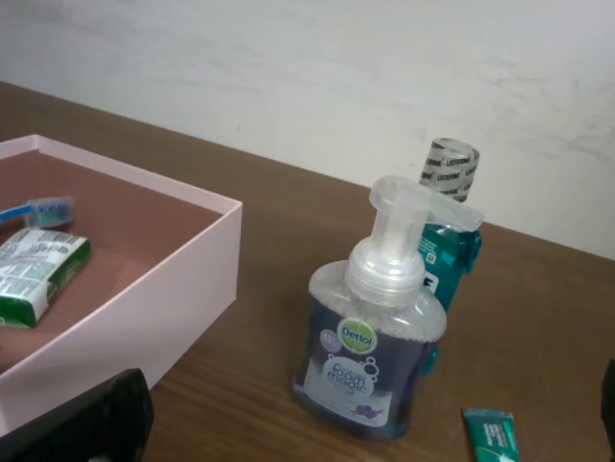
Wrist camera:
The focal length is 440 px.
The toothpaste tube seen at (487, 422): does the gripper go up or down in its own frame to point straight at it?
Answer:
Down.
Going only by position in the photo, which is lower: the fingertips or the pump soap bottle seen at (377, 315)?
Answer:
The fingertips.
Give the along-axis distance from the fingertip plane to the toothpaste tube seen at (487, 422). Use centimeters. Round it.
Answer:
Roughly 15 centimeters.
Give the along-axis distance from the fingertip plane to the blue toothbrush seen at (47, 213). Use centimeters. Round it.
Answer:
Roughly 26 centimeters.
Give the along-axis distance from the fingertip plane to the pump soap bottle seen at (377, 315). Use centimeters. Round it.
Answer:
Roughly 13 centimeters.
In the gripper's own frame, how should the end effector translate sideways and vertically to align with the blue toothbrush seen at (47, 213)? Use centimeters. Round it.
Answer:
Left by 26 centimeters, down by 6 centimeters.
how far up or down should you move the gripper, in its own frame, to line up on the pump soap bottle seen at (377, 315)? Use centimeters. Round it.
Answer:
Down by 7 centimeters.
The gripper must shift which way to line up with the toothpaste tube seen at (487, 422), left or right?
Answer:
Right.
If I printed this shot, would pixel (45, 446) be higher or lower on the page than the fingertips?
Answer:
Lower.
